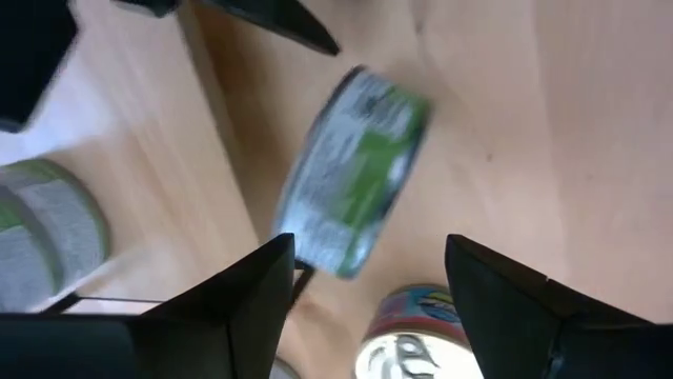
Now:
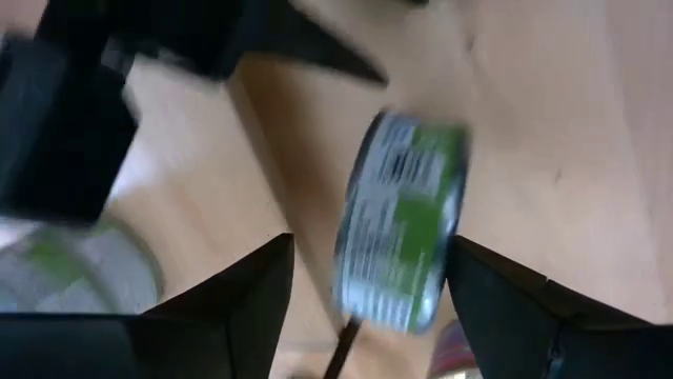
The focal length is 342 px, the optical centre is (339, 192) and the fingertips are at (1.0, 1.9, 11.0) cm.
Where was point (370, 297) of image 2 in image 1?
[312, 225]
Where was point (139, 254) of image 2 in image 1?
[86, 206]
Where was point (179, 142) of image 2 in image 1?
[135, 91]
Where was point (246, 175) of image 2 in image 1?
[200, 127]
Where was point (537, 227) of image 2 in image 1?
[471, 202]
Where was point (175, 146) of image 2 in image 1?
[131, 95]
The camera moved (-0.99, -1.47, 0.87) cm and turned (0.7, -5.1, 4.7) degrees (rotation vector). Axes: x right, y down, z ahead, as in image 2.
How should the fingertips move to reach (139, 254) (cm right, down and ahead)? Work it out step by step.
Match in image 1: (86, 206)
Lens distortion: small
Without the rotation = (86, 206) rotated by (-0.7, 5.1, -4.7) degrees = (132, 228)
Parallax in y = 228 - 254 = -26 px
Pixels from centre = 228 - 192 = 36 px
Depth = (focal length × move down - pixels from centre × move ahead) / parallax = (342 × (-1.47) - 36 × 0.87) / (-26) = (-502.74 - 31.32) / (-26) = -534.06 / (-26) = 20.5 cm
Right of the camera = (x - centre x) × depth / focal length = (139 - 339) × 20.5 / 342 = -12.0 cm
Down from the camera = (y - centre y) × depth / focal length = (254 - 192) × 20.5 / 342 = 3.7 cm
Offset = (right, down, depth) - fingertips = (-12.0, 3.7, 20.5) - (1.0, 1.9, 11.0) = (-13.0, 1.8, 9.5) cm
Between the fingers? no
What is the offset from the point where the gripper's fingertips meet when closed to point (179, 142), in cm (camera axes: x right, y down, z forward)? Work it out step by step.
Match in image 1: (135, 91)
Lens distortion: small
Without the rotation = (135, 91) rotated by (-0.7, 5.1, -4.7) degrees = (168, 115)
Parallax in y = 115 - 142 = -27 px
Pixels from centre = 115 - 192 = -77 px
Depth = (focal length × move down - pixels from centre × move ahead) / parallax = (342 × (-1.47) - (-77) × 0.87) / (-27) = (-502.74 - (-66.99)) / (-27) = -435.75 / (-27) = 16.1 cm
Right of the camera = (x - centre x) × depth / focal length = (179 - 339) × 16.1 / 342 = -7.5 cm
Down from the camera = (y - centre y) × depth / focal length = (142 - 192) × 16.1 / 342 = -2.4 cm
Offset = (right, down, depth) - fingertips = (-7.5, -2.4, 16.1) - (1.0, 1.9, 11.0) = (-8.5, -4.3, 5.1) cm
Between the fingers? no
